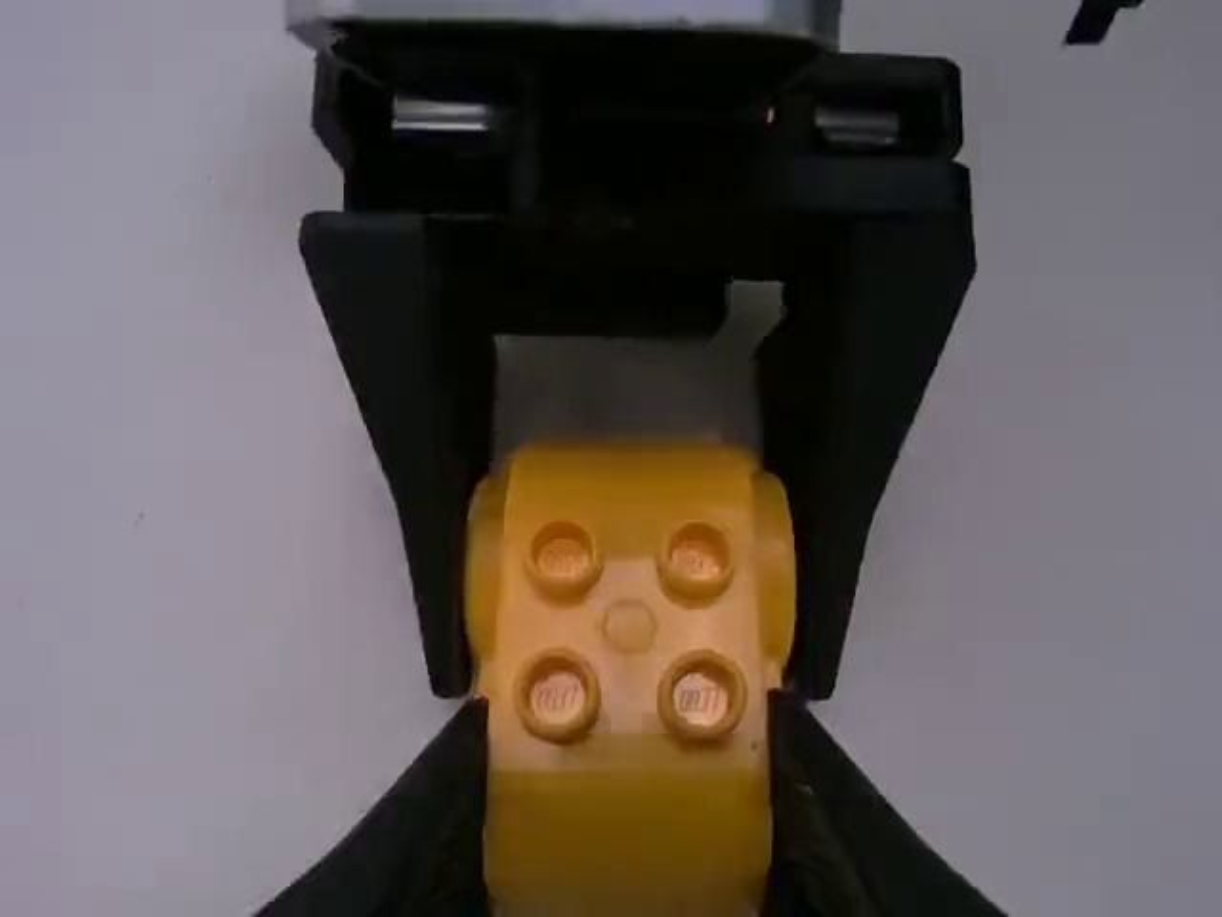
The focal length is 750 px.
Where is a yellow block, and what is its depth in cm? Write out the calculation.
Pixel: (631, 568)
Opposite edges: (478, 681), (779, 681)
Size in the image = 779 - 478 = 301 px
Physical size ≈ 3.8 cm
Distance = focal length · physical size / size in the image = 750 · 3.8 / 301 = 9.5 cm
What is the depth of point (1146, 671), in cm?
14.2
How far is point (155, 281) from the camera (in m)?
0.19
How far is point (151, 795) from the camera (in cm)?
13.4
